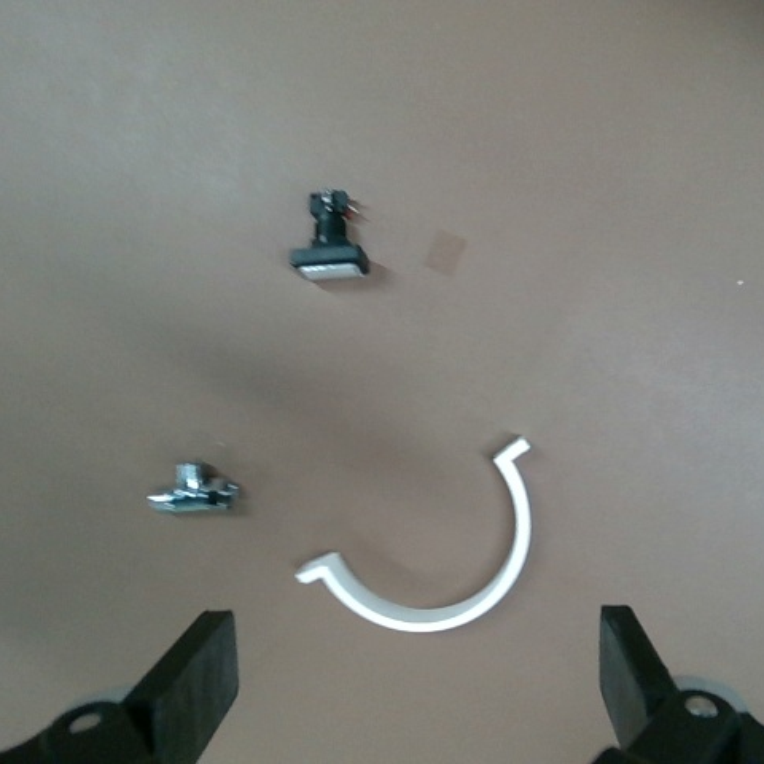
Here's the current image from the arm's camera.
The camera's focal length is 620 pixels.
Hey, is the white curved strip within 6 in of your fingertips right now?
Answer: no
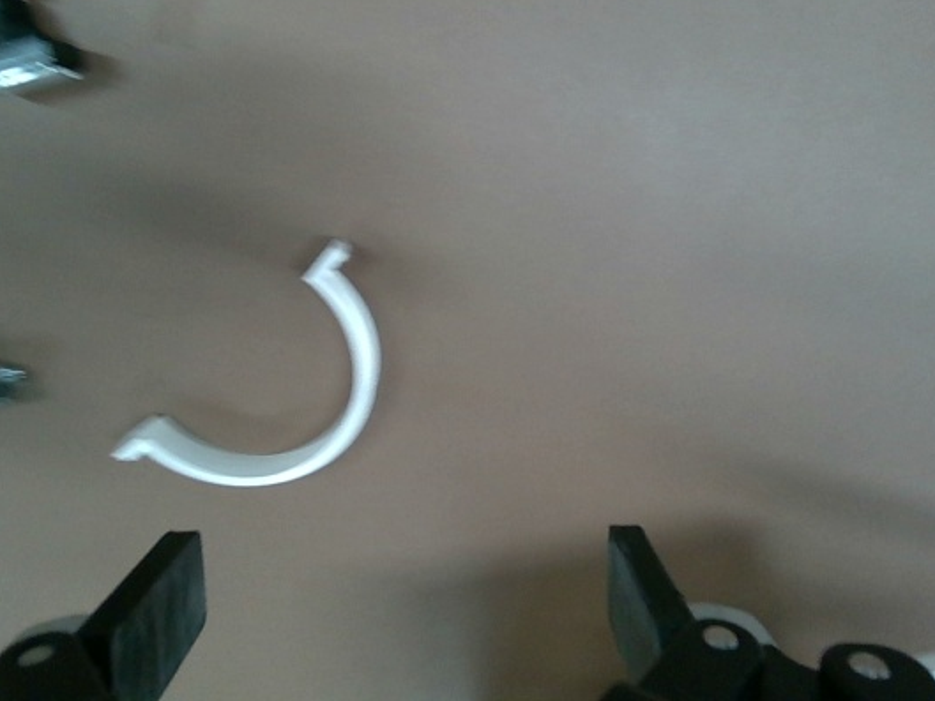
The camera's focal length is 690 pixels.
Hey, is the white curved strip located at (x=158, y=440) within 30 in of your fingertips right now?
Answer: yes
